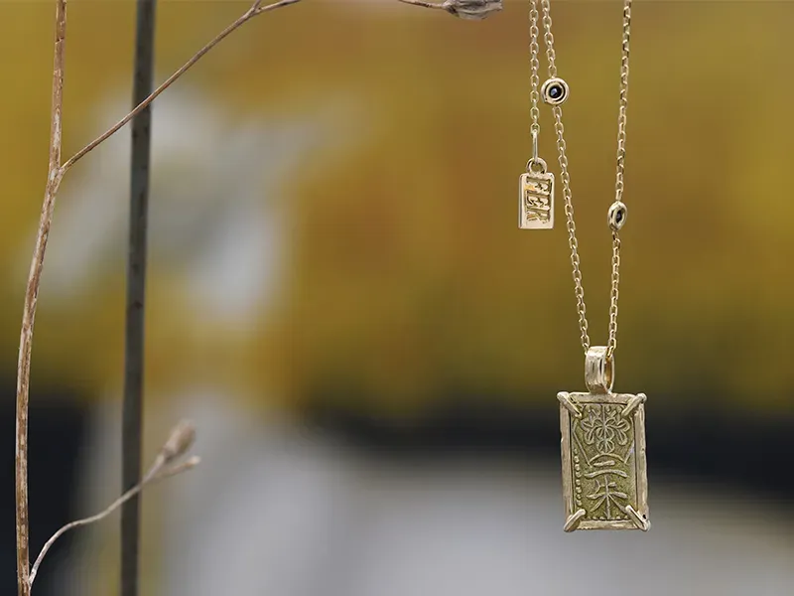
From the camera's point of view, is the rectangular gold pendant at (603, 461) more than 12 inches away? Reply YES or NO.
NO

How far into the scene is the spot at pixel (535, 209), counting from the camera?
Approx. 5.5 inches

Distance of the spot at pixel (578, 455) from the lens?
Approx. 5.5 inches

So how far away from us is the spot at pixel (604, 444) in this picture?
Approx. 5.5 inches

The spot at pixel (593, 485) — depth?
Approx. 5.5 inches

I want to know how far the spot at pixel (535, 209) is from the rectangular gold pendant at (603, 461).
Approx. 1.1 inches

